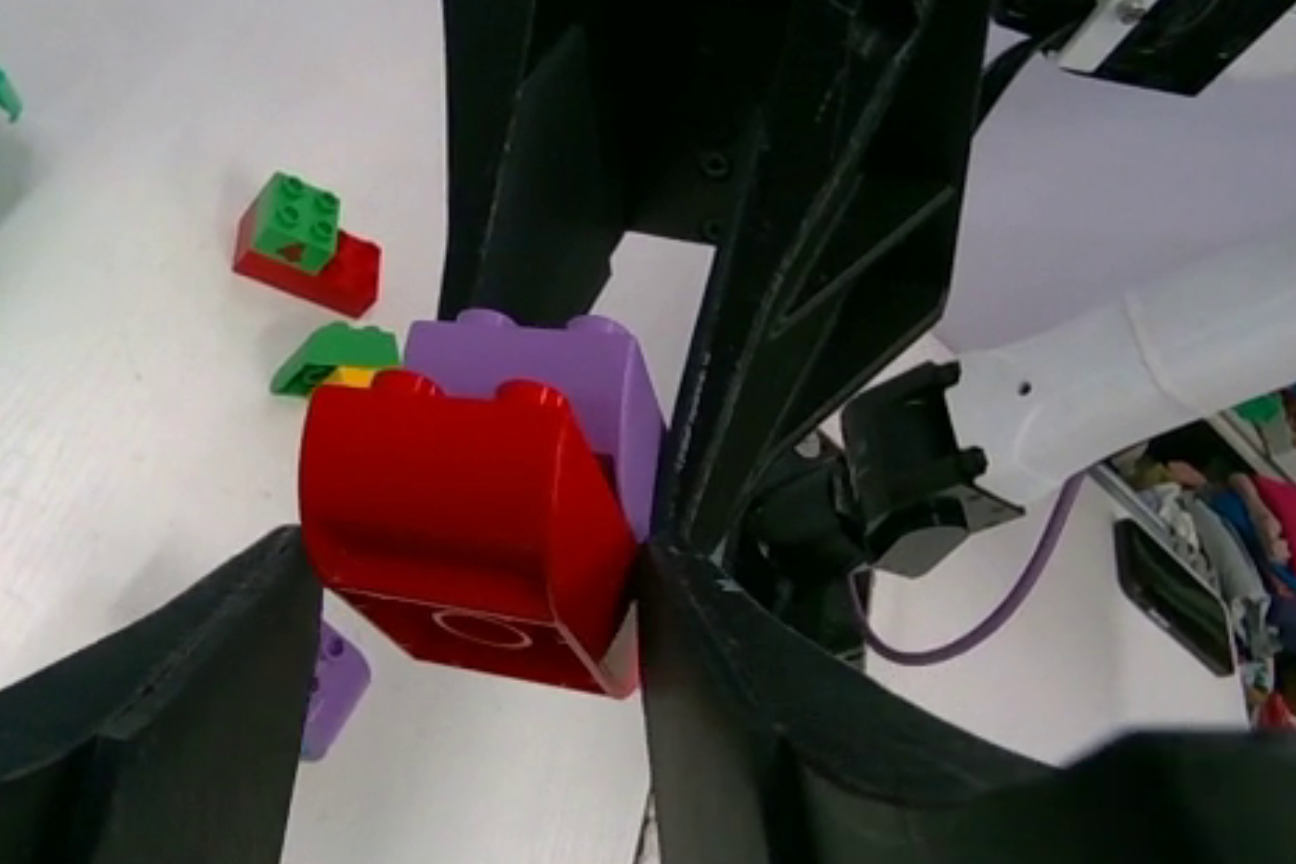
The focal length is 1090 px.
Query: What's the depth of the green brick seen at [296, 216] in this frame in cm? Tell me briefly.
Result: 46.2cm or so.
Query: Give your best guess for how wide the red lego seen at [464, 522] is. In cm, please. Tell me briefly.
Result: About 4.2cm.
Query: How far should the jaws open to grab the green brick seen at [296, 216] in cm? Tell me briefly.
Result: Maybe 3.5cm.
